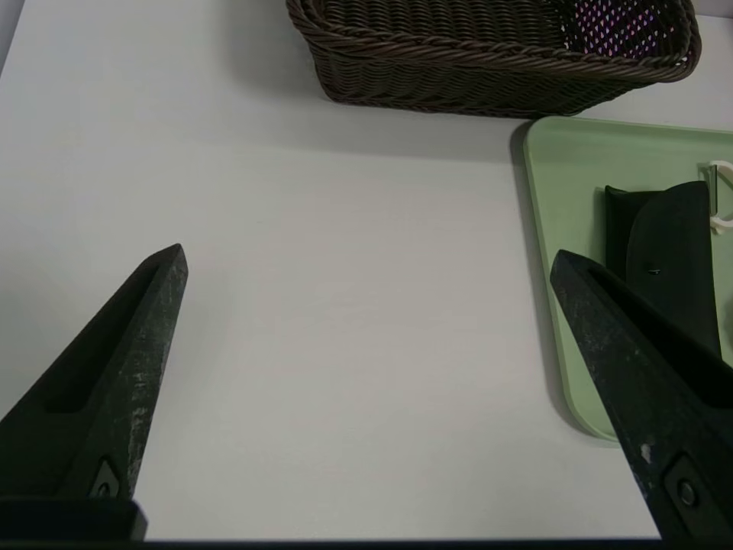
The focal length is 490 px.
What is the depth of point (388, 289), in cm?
35.6
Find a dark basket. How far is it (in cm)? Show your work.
Position in the image: (490, 62)
Edge pixels: (313, 59), (698, 59)
Size in the image = 698 - 313 = 385 px
Physical size ≈ 27.1 cm
Depth = focal length × physical size / size in the image = 490 × 27.1 / 385 = 34.5 cm
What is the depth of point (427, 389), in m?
0.332
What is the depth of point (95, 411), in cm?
7.4
